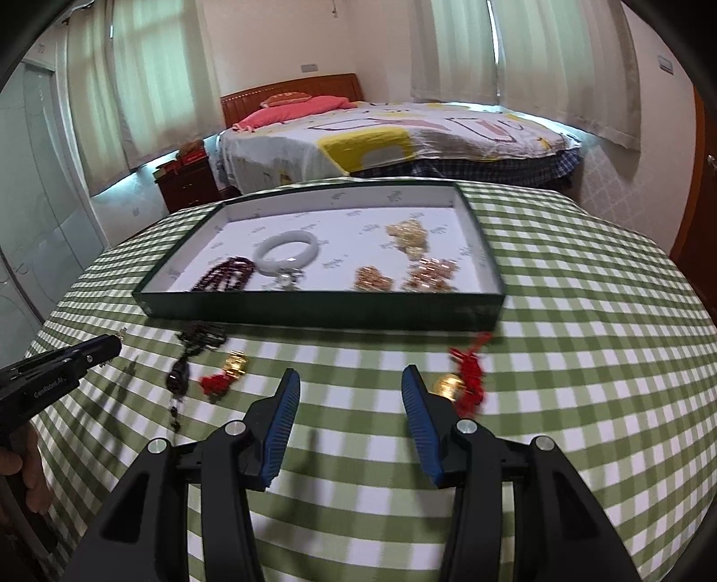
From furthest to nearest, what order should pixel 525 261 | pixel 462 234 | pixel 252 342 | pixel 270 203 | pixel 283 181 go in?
pixel 283 181, pixel 270 203, pixel 462 234, pixel 525 261, pixel 252 342

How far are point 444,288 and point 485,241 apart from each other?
5.4cm

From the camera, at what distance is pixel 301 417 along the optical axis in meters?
0.148

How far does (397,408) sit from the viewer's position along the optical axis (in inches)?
5.74

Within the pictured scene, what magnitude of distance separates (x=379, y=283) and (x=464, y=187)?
33.4cm

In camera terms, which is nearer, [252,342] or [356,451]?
[356,451]

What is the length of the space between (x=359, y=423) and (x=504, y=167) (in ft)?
3.038

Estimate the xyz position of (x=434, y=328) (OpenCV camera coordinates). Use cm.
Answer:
(5.8, 1.4, 18.0)

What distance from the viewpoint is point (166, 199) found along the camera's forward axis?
5.454ft

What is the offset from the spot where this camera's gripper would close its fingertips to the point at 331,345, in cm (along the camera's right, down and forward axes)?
(-1.3, -1.1, 5.6)

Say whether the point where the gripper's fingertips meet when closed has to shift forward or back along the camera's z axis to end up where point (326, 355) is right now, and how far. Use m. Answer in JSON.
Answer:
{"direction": "forward", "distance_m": 0.050}

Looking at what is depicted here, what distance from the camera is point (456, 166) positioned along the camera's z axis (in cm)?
62.7

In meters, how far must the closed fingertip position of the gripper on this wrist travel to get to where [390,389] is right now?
0.036

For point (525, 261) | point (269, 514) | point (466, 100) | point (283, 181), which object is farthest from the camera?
point (466, 100)

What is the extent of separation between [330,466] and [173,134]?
2577 millimetres

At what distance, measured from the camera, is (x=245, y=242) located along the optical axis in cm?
31.6

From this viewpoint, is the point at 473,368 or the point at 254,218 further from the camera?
the point at 254,218

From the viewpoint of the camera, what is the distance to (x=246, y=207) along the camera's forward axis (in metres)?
0.362

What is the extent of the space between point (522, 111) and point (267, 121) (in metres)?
1.708

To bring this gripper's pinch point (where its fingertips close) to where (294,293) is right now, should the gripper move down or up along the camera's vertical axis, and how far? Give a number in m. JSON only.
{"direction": "up", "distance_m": 0.046}

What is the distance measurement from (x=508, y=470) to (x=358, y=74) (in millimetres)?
3145

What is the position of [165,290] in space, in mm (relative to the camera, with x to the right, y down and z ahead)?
(-211, -20, 263)

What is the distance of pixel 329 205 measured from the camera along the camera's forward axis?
0.343m

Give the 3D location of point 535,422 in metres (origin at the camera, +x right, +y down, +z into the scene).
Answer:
(0.107, 0.066, 0.120)

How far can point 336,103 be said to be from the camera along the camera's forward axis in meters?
1.745

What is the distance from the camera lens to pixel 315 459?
129 mm

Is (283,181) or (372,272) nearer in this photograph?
(372,272)
